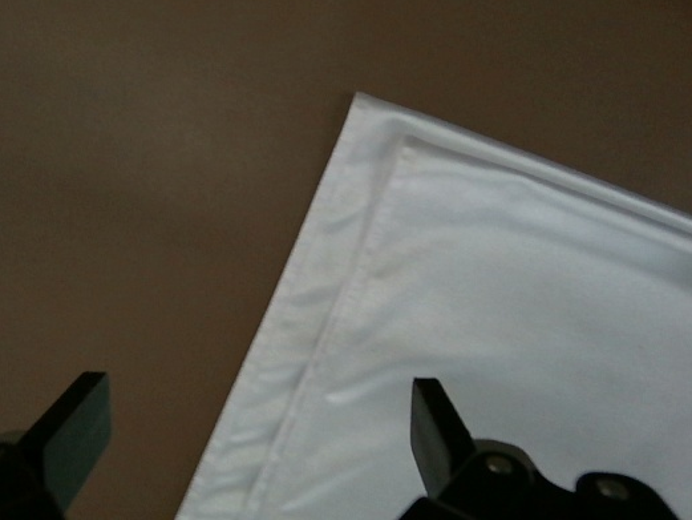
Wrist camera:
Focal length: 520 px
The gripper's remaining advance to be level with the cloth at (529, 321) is 175 millimetres.
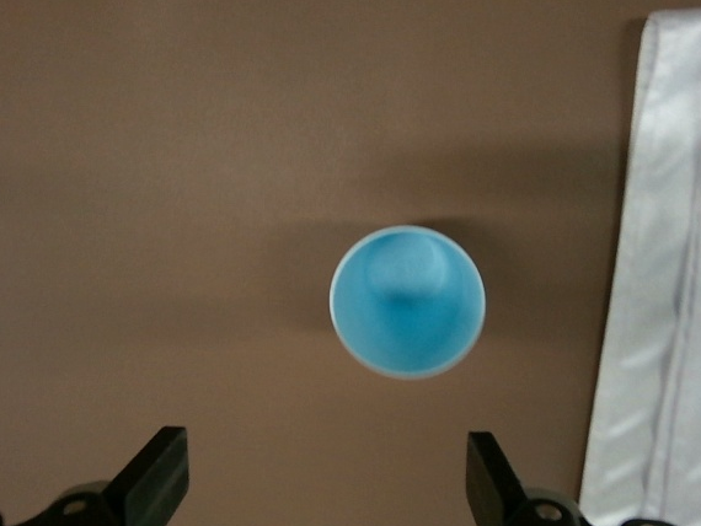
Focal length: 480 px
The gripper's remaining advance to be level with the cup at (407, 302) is 157 millimetres.
